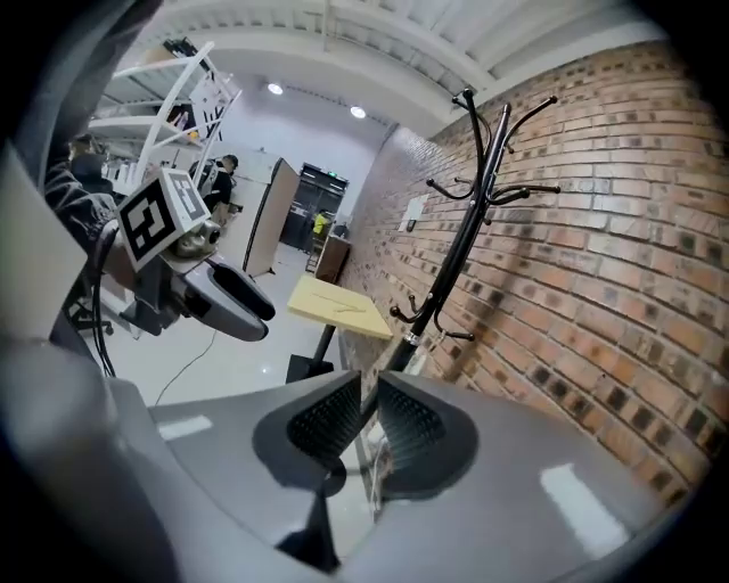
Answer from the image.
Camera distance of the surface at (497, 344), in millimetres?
432
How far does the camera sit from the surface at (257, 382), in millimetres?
1018
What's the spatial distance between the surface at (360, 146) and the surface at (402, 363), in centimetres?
668.2
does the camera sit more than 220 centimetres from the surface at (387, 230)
no
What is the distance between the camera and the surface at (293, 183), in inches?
99.4
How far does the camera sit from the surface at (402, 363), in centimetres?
43.4
